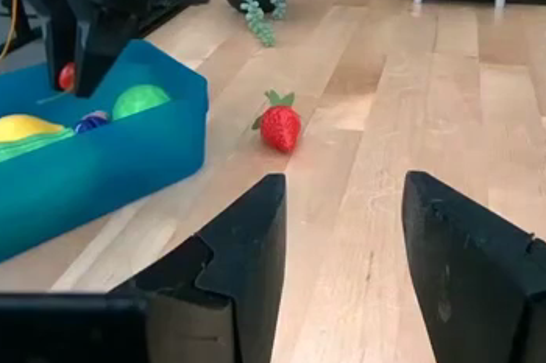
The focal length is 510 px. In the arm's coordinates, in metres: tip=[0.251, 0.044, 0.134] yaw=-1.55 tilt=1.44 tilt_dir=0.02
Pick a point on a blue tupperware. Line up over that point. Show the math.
Blue tupperware: at (19, 201)
Where the gripper would land: below the image
Offset right in the image ≈ -0.167 m
Offset up in the image ≈ 0.141 m
Image right, in the arm's axes = (cos(yaw), sin(yaw)) = (cos(-1.55), sin(-1.55)) = (0.021, -1.000)
Image up, in the arm's axes = (-sin(yaw), cos(yaw)) = (1.000, 0.021)
Move = offset right × image right + offset up × image up = -0.167 × (0.021, -1.000) + 0.141 × (1.000, 0.021) = (0.137, 0.170) m
Goal = tip + move = (0.251, 0.044) + (0.137, 0.170) = (0.388, 0.214) m
Length of the move = √(0.137² + 0.170²) = 0.218 m
Lined up before moving (within 0.02 m)? 0.218 ≥ 0.02, so no
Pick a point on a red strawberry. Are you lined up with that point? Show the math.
Red strawberry: at (280, 123)
Where the gripper would land: below the image
Offset right in the image ≈ -0.022 m
Offset up in the image ≈ 0.244 m
Image right, in the arm's axes = (cos(yaw), sin(yaw)) = (cos(-1.55), sin(-1.55)) = (0.021, -1.000)
Image up, in the arm's axes = (-sin(yaw), cos(yaw)) = (1.000, 0.021)
Move = offset right × image right + offset up × image up = -0.022 × (0.021, -1.000) + 0.244 × (1.000, 0.021) = (0.244, 0.027) m
Goal = tip + move = (0.251, 0.044) + (0.244, 0.027) = (0.495, 0.071) m
Length of the move = √(0.244² + 0.027²) = 0.245 m
Lined up (within 0.02 m)? 0.245 ≥ 0.02, so no
